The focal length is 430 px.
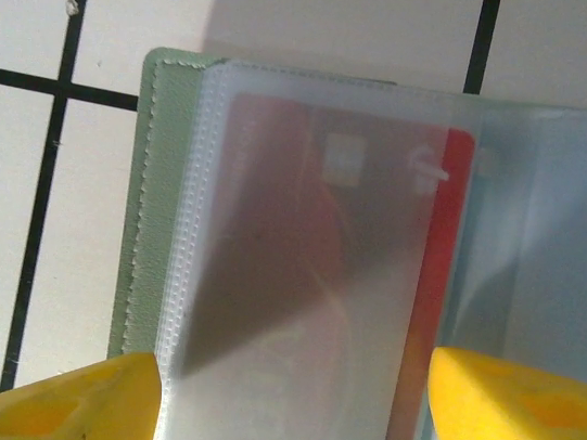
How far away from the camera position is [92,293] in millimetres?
108

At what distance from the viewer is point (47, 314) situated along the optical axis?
10.9cm

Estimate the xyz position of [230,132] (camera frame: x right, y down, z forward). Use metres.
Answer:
(-0.014, -0.020, 0.097)

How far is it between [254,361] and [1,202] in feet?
0.255

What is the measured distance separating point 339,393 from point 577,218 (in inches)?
2.64

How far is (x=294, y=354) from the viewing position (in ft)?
0.318

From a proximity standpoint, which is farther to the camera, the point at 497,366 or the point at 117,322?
the point at 117,322

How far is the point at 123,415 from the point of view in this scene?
75 millimetres

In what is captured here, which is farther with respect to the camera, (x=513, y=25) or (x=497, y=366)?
(x=513, y=25)

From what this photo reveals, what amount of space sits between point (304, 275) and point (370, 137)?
0.034m

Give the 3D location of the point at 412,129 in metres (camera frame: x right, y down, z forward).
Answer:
(0.026, -0.020, 0.093)

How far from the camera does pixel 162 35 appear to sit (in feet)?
0.345

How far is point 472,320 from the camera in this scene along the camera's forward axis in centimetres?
9.7

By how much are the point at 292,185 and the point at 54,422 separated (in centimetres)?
6.3

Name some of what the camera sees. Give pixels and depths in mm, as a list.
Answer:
- card holder (148, 223): 104 mm
- red credit card (446, 233): 94 mm

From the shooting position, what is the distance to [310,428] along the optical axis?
0.324ft

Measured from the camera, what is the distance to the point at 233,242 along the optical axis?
97mm
